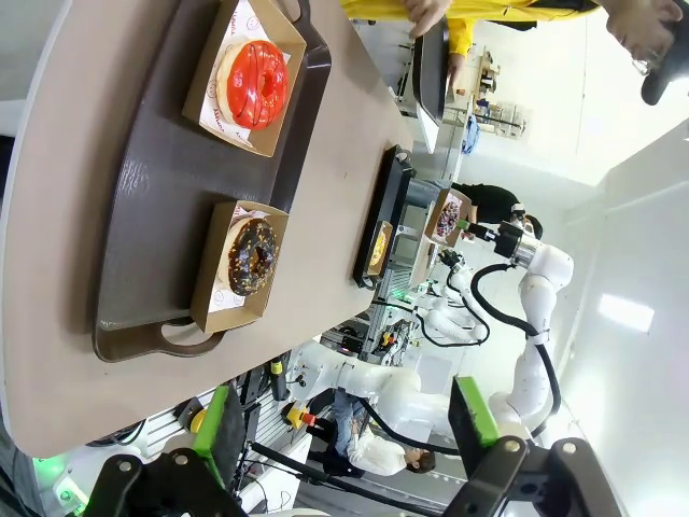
Q: Is it point [478, 55] or point [590, 392] that's closer to the camera? Tell me briefly.
A: Point [590, 392] is closest.
Q: which one is more distant point [50, 429] or point [177, 326]
Tell me briefly.
A: Point [177, 326].
Q: Is point [74, 439] in excess of 170 mm from the lens? True or false?
A: True
Q: Is point [652, 193] at less than 2000 mm from the camera? True or false?
A: False
